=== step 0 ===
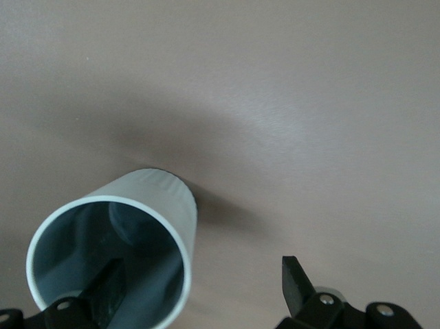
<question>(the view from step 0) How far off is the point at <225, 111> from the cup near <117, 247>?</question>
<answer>It's about 13.3 cm.</answer>
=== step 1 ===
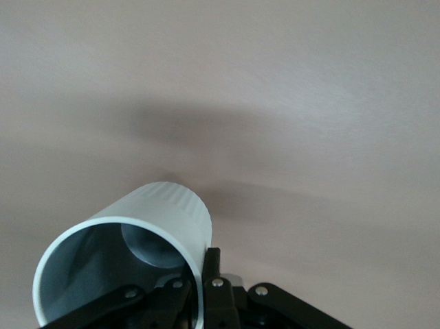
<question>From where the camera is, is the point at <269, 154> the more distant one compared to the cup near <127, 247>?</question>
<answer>yep</answer>
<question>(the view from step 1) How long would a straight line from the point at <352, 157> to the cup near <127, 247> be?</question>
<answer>approx 20.5 cm</answer>
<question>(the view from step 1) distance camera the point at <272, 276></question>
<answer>27.6 cm from the camera.</answer>
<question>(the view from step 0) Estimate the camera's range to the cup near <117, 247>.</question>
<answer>It's roughly 20.2 cm from the lens.</answer>
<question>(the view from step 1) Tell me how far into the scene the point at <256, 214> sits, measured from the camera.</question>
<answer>Somewhere near 26.4 cm.</answer>
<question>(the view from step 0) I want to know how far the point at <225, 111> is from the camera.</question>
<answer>I'd say 20.7 cm.</answer>
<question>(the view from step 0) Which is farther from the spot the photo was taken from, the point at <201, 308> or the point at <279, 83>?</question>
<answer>The point at <201, 308> is the farther one.</answer>
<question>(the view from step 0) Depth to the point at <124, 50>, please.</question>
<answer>It's roughly 19.9 cm from the lens.</answer>
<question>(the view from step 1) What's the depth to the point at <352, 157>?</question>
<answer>About 24.2 cm from the camera.</answer>
